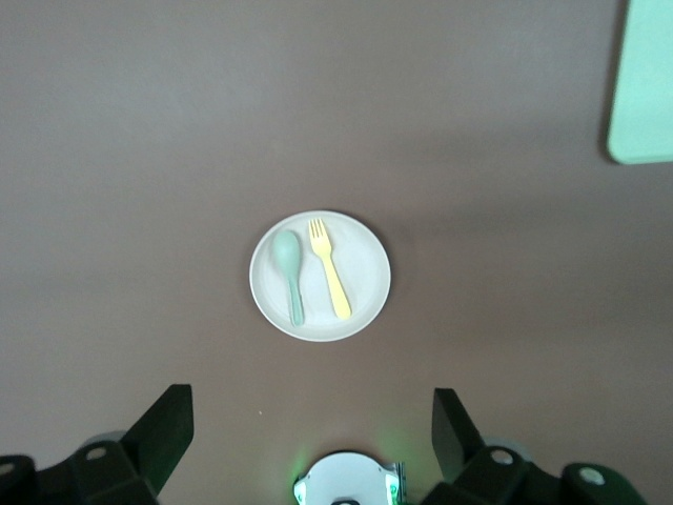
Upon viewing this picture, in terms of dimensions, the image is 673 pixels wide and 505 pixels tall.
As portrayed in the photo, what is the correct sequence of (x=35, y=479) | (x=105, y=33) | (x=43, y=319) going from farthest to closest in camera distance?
(x=43, y=319) > (x=105, y=33) > (x=35, y=479)

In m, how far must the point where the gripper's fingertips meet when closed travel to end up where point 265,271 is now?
0.439

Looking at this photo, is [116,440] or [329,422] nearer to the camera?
[116,440]

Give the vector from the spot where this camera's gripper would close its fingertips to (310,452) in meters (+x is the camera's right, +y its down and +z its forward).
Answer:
(-0.040, 0.278, 0.541)

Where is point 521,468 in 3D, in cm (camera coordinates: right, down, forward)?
(4.6, 5.3, 10.2)

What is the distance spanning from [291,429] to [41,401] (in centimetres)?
40.8

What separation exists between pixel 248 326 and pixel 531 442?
53.1 centimetres

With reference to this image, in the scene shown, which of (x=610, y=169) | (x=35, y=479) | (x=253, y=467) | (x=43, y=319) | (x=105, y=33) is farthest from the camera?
(x=253, y=467)

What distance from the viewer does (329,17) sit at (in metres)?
0.489

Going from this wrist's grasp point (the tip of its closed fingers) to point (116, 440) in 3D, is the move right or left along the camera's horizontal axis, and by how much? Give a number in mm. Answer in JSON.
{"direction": "left", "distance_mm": 53}

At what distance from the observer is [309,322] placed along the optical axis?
0.621 metres

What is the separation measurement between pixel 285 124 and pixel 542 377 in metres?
0.563

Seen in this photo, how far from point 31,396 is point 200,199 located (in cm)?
44.1

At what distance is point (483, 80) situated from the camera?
51.7 centimetres

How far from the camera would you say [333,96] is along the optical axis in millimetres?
519

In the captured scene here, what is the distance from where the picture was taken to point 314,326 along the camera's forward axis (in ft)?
2.040

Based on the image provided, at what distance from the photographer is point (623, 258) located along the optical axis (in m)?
0.602

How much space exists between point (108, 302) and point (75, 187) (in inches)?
6.75

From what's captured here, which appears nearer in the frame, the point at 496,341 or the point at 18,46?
the point at 18,46

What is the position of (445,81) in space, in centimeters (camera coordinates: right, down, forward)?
(13.4, -22.3, 51.6)

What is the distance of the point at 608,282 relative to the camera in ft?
2.012

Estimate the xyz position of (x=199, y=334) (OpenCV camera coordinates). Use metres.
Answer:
(-0.216, 0.118, 0.625)

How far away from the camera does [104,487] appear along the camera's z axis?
0.093m

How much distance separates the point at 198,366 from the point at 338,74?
47.9cm

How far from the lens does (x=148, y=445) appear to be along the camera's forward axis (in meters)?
0.118

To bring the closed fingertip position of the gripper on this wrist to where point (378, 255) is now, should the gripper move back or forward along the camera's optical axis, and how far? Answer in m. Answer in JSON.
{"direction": "forward", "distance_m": 0.419}

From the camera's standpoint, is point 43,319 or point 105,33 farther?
point 43,319
